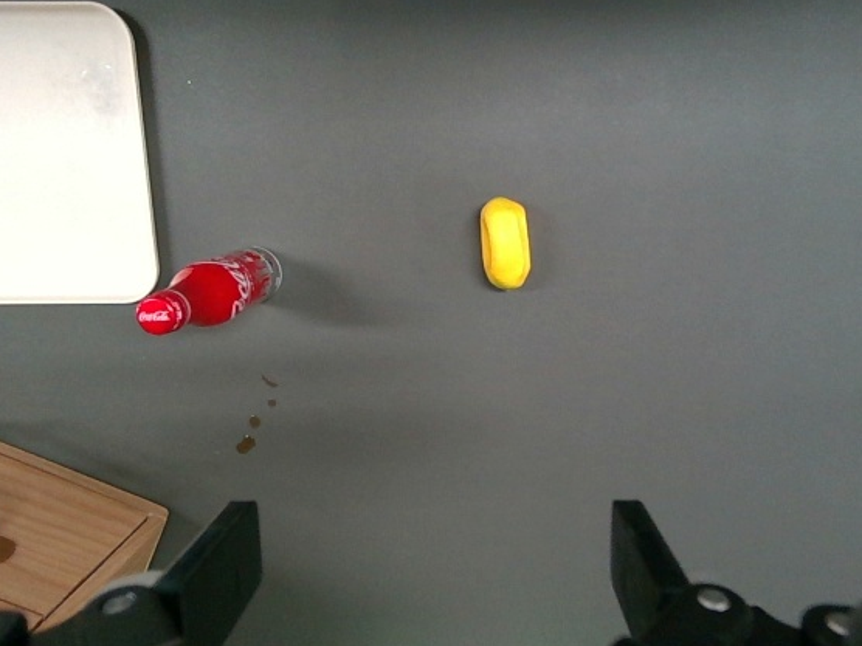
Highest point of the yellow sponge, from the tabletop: 4.8 cm.
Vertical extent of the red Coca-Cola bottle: 18.5 cm.
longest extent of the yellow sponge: 8.3 cm.
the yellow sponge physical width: 4.0 cm.
